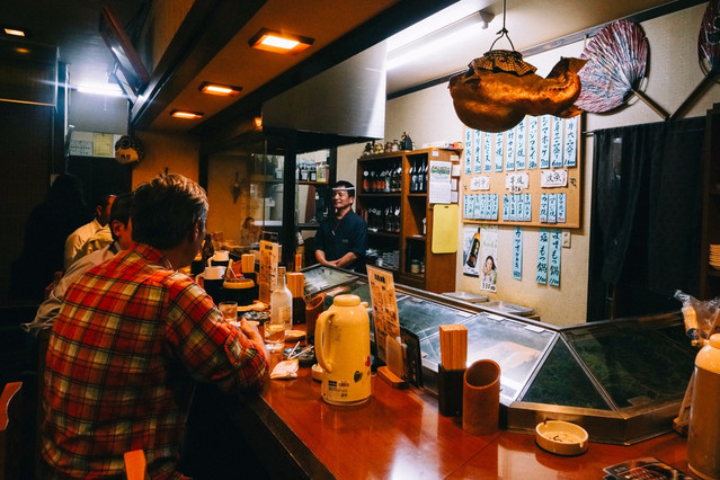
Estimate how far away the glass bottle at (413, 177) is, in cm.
570.7
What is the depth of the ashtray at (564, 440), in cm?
117.8
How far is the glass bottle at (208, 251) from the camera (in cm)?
453.9
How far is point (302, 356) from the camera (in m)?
1.90
